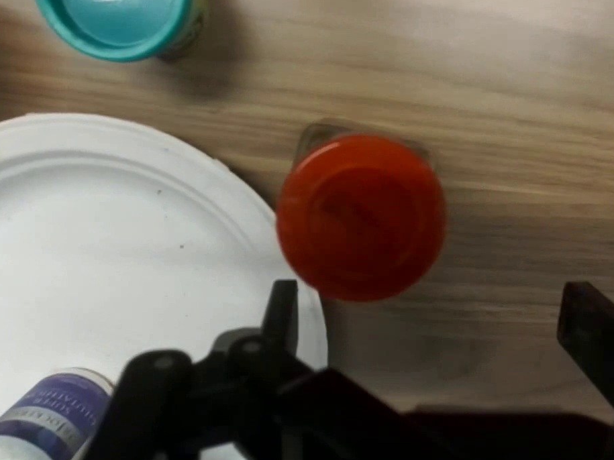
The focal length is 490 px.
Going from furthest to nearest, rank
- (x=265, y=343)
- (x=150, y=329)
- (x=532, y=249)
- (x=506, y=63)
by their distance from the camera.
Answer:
(x=150, y=329), (x=532, y=249), (x=506, y=63), (x=265, y=343)

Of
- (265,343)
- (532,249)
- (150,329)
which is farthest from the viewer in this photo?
(150,329)

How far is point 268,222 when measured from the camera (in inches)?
8.48

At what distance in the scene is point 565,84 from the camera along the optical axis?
210mm

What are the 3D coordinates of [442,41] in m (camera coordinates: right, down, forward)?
(0.059, -0.082, 0.210)

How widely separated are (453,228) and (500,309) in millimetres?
48

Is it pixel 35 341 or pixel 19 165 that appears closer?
pixel 19 165

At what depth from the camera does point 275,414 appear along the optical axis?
0.322 feet

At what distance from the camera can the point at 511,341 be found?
24.2 centimetres

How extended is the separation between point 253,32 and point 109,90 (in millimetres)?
70

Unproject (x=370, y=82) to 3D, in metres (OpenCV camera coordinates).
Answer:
(0.028, -0.066, 0.217)

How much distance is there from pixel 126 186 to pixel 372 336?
0.453 feet

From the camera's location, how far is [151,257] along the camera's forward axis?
0.795 ft

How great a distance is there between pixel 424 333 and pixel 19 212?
202 mm

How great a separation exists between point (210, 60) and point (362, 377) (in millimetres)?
170

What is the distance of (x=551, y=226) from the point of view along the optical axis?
227 mm

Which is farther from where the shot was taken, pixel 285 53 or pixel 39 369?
pixel 39 369

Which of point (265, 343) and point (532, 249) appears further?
point (532, 249)

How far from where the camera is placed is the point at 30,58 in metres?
0.226

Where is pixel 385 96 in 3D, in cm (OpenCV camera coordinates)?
(3.5, -5.9, 21.8)

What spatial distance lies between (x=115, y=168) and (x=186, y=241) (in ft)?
0.149

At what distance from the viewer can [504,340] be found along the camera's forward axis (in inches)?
9.55

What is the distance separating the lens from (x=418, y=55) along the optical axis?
21.2 centimetres
